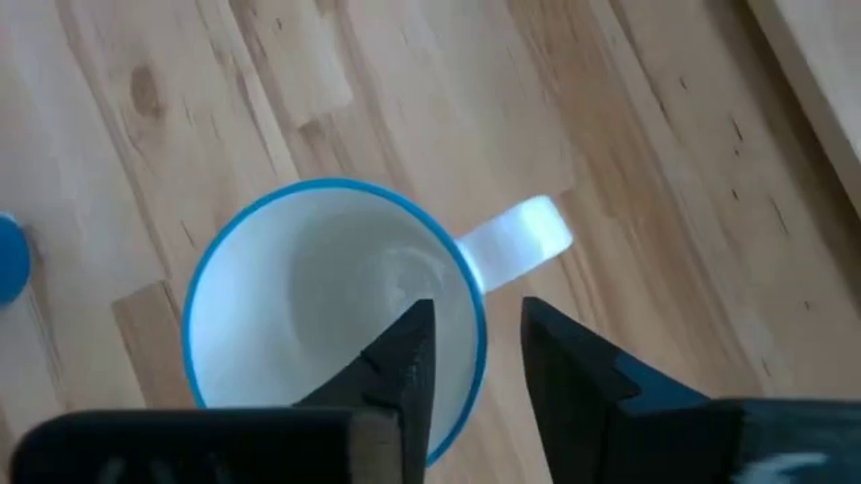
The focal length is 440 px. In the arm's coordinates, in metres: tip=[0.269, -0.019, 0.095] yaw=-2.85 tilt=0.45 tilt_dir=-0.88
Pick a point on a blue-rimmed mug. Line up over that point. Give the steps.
Blue-rimmed mug: pixel (264, 277)
Going straight down, the gripper lands at: (500, 292)
Offset right in the image ≈ -0.070 m
Offset up in the image ≈ 0.008 m
Image right, in the arm's axes = (cos(yaw), sin(yaw)) = (cos(-2.85), sin(-2.85)) = (-0.958, -0.287)
Image up, in the arm's axes = (-sin(yaw), cos(yaw)) = (0.287, -0.958)
Move = offset right · image right + offset up · image up = -0.070 · (-0.958, -0.287) + 0.008 · (0.287, -0.958) = (0.069, 0.012) m
Goal = tip + move = (0.269, -0.019) + (0.069, 0.012) = (0.338, -0.007) m
Length of the move = √(0.069² + 0.012²) = 0.070 m
Lined up to begin with (within 0.02 m)? 0.070 ≥ 0.02, so no
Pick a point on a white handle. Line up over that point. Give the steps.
White handle: pixel (521, 237)
Going straight down, the gripper lands at: (500, 292)
Offset right in the image ≈ 0.010 m
Offset up in the image ≈ 0.020 m
Image right, in the arm's axes = (cos(yaw), sin(yaw)) = (cos(-2.85), sin(-2.85)) = (-0.958, -0.287)
Image up, in the arm's axes = (-sin(yaw), cos(yaw)) = (0.287, -0.958)
Move = offset right · image right + offset up · image up = 0.010 · (-0.958, -0.287) + 0.020 · (0.287, -0.958) = (-0.004, -0.022) m
Goal = tip + move = (0.269, -0.019) + (-0.004, -0.022) = (0.265, -0.041) m
Length of the move = √((-0.004)² + (-0.022)²) = 0.022 m
Lined up to begin with (within 0.02 m)? 0.022 ≥ 0.02, so no
